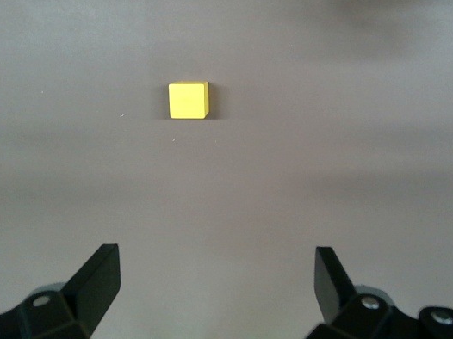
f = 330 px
(1) Fingertips: closer than 70 cm to the block at x=189, y=95?
(A) Yes (B) No
Solution: A
